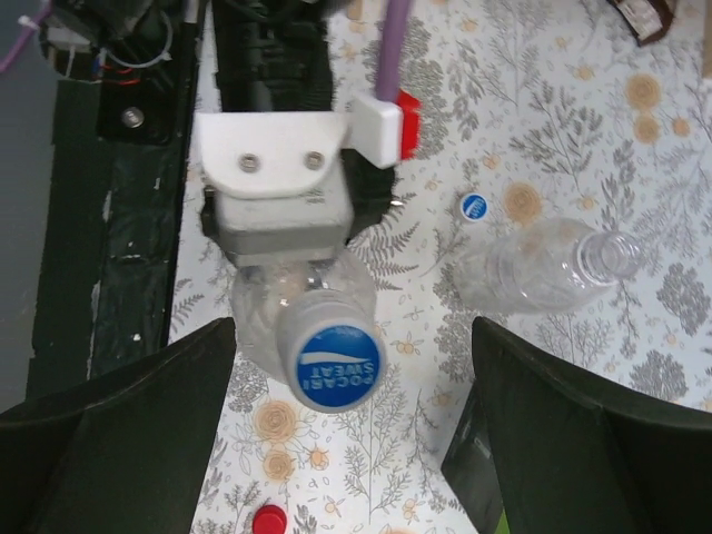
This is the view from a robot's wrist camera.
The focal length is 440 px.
Subtracting the depth of the point at (x=574, y=374) from that of the point at (x=676, y=305) gives 14.0 inches.
When the point at (x=294, y=226) and the point at (x=72, y=46) are compared by distance to the camera, the closer is the point at (x=294, y=226).
As the crow flies, the point at (x=571, y=502) to the point at (x=73, y=25) is 16.8 inches.
